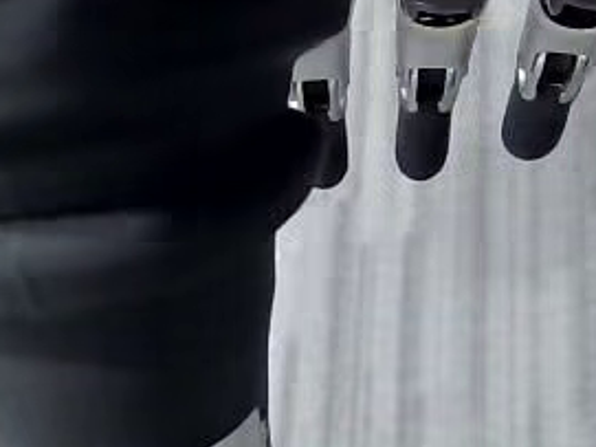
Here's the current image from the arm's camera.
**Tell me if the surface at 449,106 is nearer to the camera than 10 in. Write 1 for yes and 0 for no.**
1

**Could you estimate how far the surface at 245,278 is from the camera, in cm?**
6.4

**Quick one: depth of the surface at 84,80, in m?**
0.049

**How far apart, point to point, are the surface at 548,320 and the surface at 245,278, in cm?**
61.9

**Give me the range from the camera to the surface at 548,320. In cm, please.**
62.5

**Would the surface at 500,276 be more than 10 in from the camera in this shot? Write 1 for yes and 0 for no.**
1

